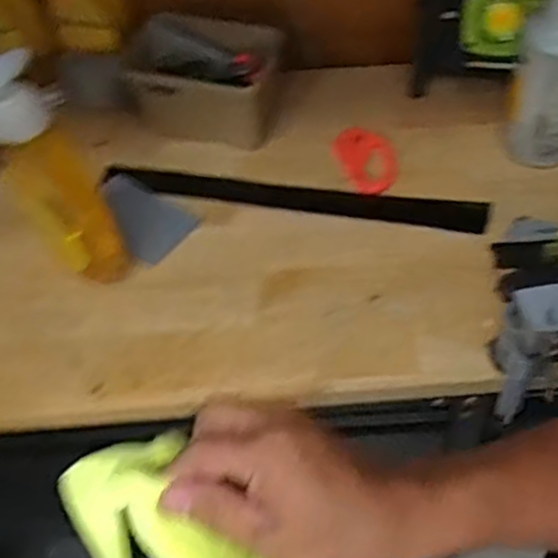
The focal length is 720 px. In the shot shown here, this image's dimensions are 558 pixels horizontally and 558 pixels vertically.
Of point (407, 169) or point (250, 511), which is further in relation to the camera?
point (407, 169)

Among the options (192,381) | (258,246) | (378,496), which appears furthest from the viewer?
(258,246)

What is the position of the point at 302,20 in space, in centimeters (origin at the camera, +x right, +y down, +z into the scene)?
(3.4, -32.3, 90.2)

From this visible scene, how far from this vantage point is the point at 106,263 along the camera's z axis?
70.2 cm

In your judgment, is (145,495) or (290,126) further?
(290,126)

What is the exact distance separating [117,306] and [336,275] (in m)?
0.21

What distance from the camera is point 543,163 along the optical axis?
0.76 metres

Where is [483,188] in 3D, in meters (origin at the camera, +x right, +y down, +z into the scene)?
(0.222, -0.097, 0.749)

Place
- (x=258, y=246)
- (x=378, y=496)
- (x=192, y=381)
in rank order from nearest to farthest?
1. (x=378, y=496)
2. (x=192, y=381)
3. (x=258, y=246)

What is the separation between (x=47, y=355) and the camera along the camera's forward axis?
69.8cm

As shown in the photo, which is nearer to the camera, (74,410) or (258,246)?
(74,410)

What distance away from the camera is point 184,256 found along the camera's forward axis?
740 millimetres

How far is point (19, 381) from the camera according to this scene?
2.233ft

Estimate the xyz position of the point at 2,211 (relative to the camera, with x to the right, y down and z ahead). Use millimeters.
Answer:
(-285, -71, 799)

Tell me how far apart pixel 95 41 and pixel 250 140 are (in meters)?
0.23

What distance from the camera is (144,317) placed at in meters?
0.71

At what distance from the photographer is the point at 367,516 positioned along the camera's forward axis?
1.107 ft

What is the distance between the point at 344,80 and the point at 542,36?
0.839 feet

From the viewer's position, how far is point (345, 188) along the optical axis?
0.77 meters

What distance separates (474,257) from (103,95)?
1.512 feet

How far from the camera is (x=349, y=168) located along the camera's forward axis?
780mm

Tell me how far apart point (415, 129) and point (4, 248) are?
1.497 feet

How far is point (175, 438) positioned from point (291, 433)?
0.09 metres
